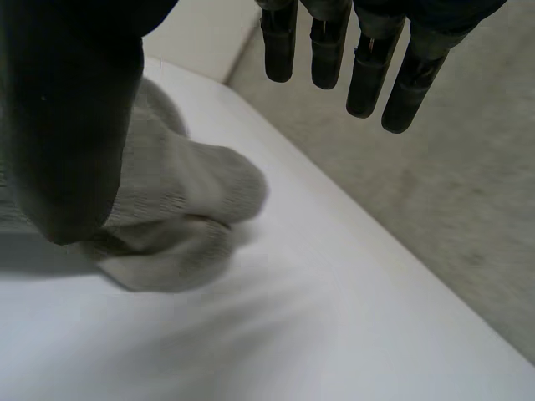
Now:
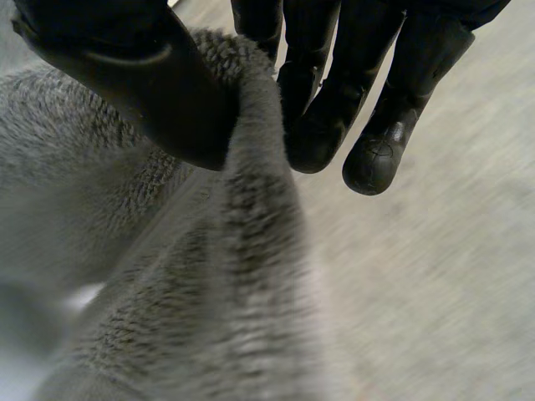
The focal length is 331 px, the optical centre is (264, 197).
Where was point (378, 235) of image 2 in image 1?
out of view
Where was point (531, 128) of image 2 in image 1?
out of view
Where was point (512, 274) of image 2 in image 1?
out of view
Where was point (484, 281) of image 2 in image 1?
out of view
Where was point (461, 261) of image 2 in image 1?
out of view
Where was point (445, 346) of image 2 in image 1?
out of view
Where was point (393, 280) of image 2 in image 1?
out of view
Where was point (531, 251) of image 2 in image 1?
out of view
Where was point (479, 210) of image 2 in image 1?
out of view
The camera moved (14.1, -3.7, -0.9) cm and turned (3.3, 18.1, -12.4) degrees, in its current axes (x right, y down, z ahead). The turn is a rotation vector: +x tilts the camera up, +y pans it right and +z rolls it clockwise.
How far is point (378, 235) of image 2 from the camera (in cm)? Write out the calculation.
Same point in image 1: out of view, so can't triangulate
Depth ~ 62.5 cm
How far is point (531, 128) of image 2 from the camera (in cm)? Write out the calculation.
Same point in image 1: out of view, so can't triangulate
Depth ~ 56.7 cm
